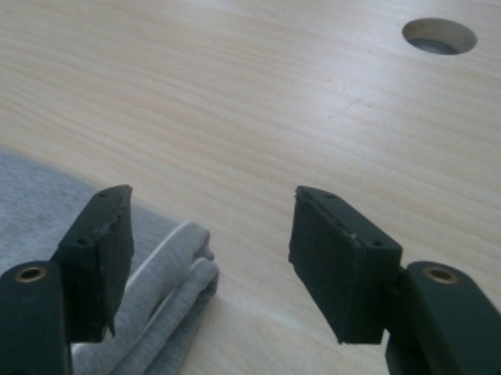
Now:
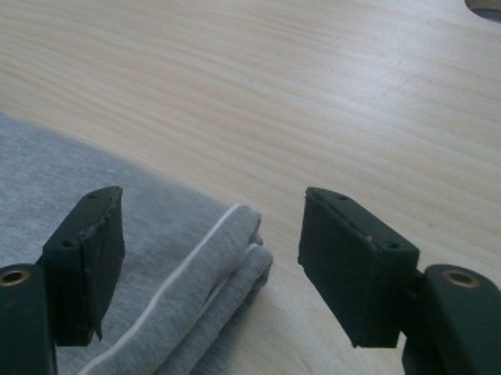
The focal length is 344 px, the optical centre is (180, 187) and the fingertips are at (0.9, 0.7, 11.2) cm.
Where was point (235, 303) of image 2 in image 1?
[181, 313]
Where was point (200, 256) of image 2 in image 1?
[146, 271]
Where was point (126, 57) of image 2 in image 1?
[95, 82]
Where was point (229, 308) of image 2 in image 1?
[175, 317]
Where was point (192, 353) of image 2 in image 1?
[141, 361]
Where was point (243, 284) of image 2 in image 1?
[188, 296]
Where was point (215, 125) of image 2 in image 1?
[175, 146]
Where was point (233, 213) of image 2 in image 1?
[180, 230]
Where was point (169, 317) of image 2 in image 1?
[118, 327]
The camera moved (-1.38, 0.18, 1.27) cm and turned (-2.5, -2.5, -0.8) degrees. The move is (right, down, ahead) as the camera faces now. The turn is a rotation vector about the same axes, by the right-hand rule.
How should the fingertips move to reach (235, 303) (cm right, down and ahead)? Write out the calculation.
In image 1: (181, 313)
Lens distortion: small
Without the rotation = (181, 313) rotated by (2.5, 2.5, 0.8) degrees = (194, 296)
Parallax in x = 194 - 235 = -41 px
Pixels from centre = 194 - 180 = 14 px
Depth = (focal length · move right - pixels from centre · move ahead) / parallax = (344 · (-1.38) - 14 · 1.27) / (-41) = (-474.72 - 17.78) / (-41) = -492.5 / (-41) = 12.0 cm
Right of the camera = (x - centre x) · depth / focal length = (235 - 180) · 12.0 / 344 = 1.9 cm
Down from the camera = (y - centre y) · depth / focal length = (303 - 187) · 12.0 / 344 = 4.0 cm
Offset = (right, down, depth) - fingertips = (1.9, 4.0, 12.0) - (0.9, 0.7, 11.2) = (1.0, 3.3, 0.8) cm
Would closing now pinch that exact spot? no
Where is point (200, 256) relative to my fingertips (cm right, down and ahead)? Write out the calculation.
In image 1: (146, 271)
Lens distortion: small
Without the rotation = (146, 271) rotated by (2.5, 2.5, 0.8) degrees = (160, 255)
Parallax in x = 160 - 200 = -40 px
Pixels from centre = 160 - 180 = -20 px
Depth = (focal length · move right - pixels from centre · move ahead) / parallax = (344 · (-1.38) - (-20) · 1.27) / (-40) = (-474.72 - (-25.4)) / (-40) = -449.32 / (-40) = 11.2 cm
Right of the camera = (x - centre x) · depth / focal length = (200 - 180) · 11.2 / 344 = 0.7 cm
Down from the camera = (y - centre y) · depth / focal length = (256 - 187) · 11.2 / 344 = 2.2 cm
Offset = (right, down, depth) - fingertips = (0.7, 2.2, 11.2) - (0.9, 0.7, 11.2) = (-0.2, 1.5, 0.0) cm
Would closing now pinch that exact spot? maybe
